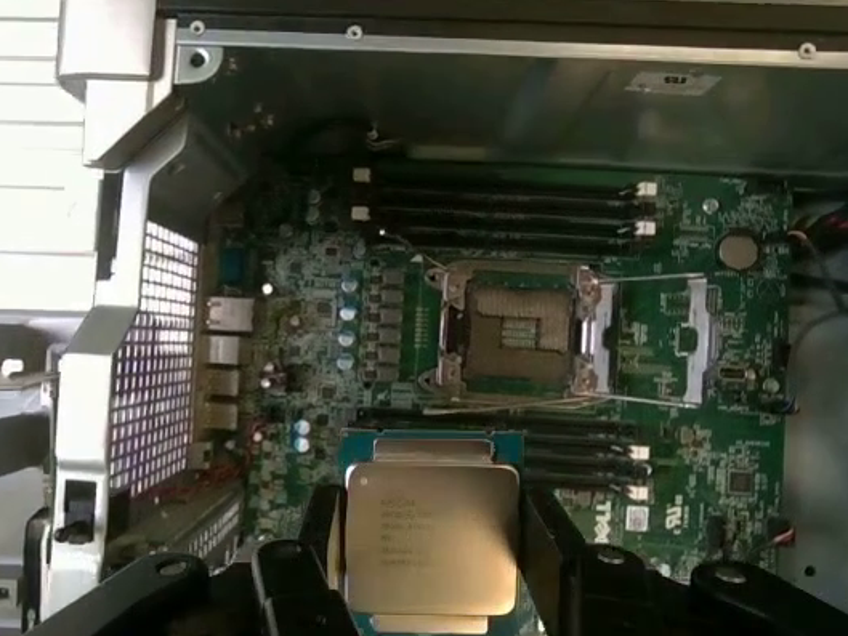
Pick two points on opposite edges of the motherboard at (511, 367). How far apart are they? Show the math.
True size ≈ 30.6 cm
Edges: (203, 351), (784, 382)
Apparent size = √((784 − 203)² + (382 − 351)²) = 582 px
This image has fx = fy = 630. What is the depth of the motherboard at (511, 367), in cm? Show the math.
Depth = focal length × true size ÷ apparent size = 630 × 30.6 ÷ 582 = 33.1 cm
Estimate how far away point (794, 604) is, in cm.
8.7
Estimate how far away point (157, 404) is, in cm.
25.4
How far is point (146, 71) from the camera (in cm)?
19.9
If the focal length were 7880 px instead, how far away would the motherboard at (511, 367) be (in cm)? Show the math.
Depth = focal length × true size ÷ apparent size = 7880 × 30.6 ÷ 582 = 414.3 cm
